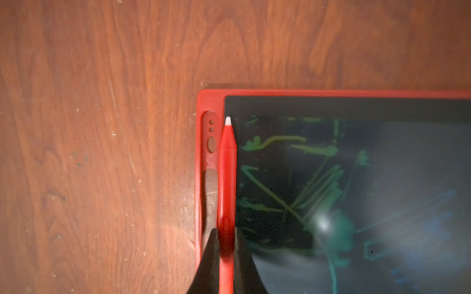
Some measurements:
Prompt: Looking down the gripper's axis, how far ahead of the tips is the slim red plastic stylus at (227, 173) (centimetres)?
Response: 0.7

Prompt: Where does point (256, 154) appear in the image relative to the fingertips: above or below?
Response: above

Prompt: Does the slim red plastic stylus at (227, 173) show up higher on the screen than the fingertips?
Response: yes

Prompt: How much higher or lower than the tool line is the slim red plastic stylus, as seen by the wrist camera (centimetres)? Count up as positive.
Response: 3.7

